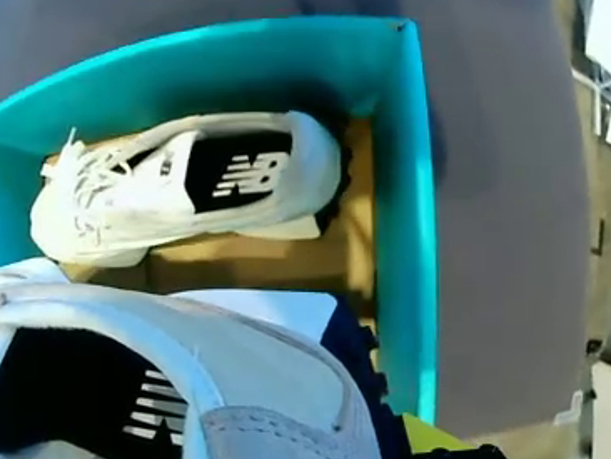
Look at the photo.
(1) Does the spot at (x=541, y=232) appear closer to the camera than the box at (x=406, y=206) in this picture? Write 1 for yes and 0 for no.
Solution: 0
(2) Looking at this photo, what's the depth of the spot at (x=489, y=399)?
Solution: It's about 0.291 meters away.
(3) Length of the straight line joining the spot at (x=451, y=264) and the box at (x=406, y=206)?
Solution: Roughly 0.143 meters in a straight line.
(4) Is the camera closer to the spot at (x=363, y=82) than to the spot at (x=451, y=264)? Write 1 for yes and 0 for no.
Solution: 1
(5) If I'm looking through this camera, how far away is the spot at (x=354, y=236)?
Solution: About 0.299 meters from the camera.
(6) Distance of the spot at (x=172, y=104) from the lens?
Solution: About 0.260 meters from the camera.
(7) Length of the straight line joining the spot at (x=363, y=82) and the spot at (x=172, y=104)?
Solution: 0.148 meters
